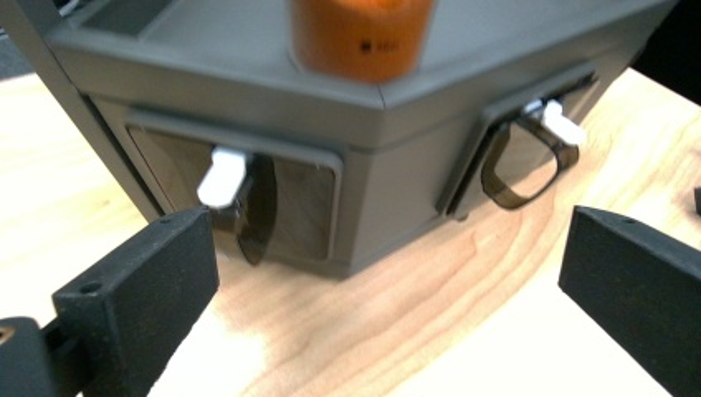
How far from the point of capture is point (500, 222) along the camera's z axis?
28.5cm

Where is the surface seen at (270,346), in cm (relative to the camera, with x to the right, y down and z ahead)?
(-4.6, 8.7, 21.0)

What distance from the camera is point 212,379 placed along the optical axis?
0.197 m

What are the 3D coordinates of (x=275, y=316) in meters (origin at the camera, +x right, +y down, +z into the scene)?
(-0.045, 0.074, 0.221)

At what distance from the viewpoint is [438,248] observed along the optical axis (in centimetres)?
26.3

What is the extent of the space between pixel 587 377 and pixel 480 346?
66 millimetres

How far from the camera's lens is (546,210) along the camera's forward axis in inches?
11.68

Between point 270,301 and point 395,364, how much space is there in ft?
0.281

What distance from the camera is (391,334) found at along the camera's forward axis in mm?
221

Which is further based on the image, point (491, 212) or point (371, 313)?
point (491, 212)

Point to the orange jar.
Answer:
[359, 38]

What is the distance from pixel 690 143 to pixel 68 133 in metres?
0.603

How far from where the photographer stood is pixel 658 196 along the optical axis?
321 mm

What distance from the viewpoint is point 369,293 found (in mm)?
237

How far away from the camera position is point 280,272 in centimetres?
24.0

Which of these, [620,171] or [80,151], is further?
[620,171]

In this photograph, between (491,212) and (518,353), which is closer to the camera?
(518,353)

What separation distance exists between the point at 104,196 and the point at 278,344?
0.573 ft
